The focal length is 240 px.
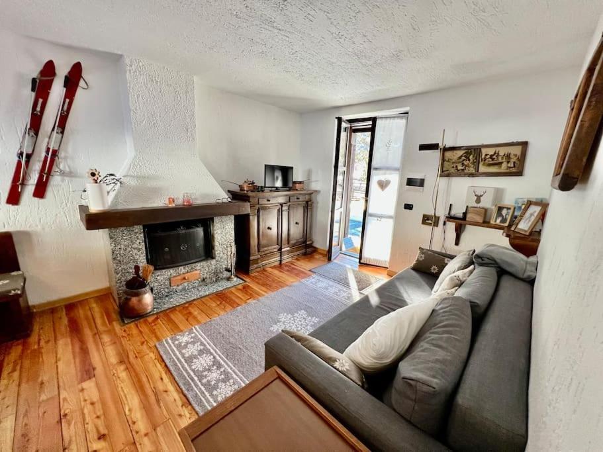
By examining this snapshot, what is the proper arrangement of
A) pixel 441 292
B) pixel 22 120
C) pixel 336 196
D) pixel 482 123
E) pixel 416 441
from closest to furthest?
pixel 416 441, pixel 441 292, pixel 22 120, pixel 482 123, pixel 336 196

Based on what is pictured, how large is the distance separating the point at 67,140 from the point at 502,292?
375 centimetres

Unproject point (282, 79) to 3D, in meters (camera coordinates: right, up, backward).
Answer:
(-0.21, 1.64, -2.68)

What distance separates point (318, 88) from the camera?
2902mm

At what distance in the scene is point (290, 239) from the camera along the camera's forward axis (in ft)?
13.1

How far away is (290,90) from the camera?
9.94ft

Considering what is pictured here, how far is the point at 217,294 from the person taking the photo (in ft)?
9.26

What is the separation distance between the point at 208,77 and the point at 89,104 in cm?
120

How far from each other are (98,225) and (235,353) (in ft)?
5.33

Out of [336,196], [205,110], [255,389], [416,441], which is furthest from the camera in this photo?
[336,196]

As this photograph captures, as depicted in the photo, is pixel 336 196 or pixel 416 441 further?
pixel 336 196

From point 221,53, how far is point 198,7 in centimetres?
62

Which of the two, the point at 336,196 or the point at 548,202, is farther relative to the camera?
the point at 336,196

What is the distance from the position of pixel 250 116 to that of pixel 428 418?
3806 millimetres

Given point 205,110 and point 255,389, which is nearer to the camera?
point 255,389

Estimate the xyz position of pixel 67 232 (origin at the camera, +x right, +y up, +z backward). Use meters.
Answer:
(-2.35, -0.07, -2.40)

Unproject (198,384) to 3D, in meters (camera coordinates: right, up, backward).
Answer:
(-0.71, -1.11, -1.67)

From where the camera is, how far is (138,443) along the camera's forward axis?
1310 mm

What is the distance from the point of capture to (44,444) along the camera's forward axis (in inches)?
50.8

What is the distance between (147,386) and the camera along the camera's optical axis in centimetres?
164

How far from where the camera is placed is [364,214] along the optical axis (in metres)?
3.80

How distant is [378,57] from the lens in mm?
2051

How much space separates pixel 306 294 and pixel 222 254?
47.2 inches
